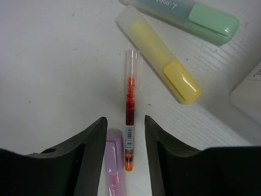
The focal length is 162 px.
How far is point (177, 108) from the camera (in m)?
0.177
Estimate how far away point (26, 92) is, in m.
0.217
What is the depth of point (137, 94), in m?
0.184
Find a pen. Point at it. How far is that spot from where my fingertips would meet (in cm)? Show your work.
Where the fingertips would meet: pixel (125, 120), depth ≈ 14.9 cm
Pen: pixel (130, 90), depth ≈ 17.9 cm
Forward = object depth − fingertip depth = 17.9 − 14.9 = 3.0 cm
Right of the fingertips ≈ 0.5 cm
Down from the fingertips ≈ -2.9 cm
Total distance = √(forward² + right² + down²) = √(3.0² + 0.5² + (-2.9)²) = 4.2 cm
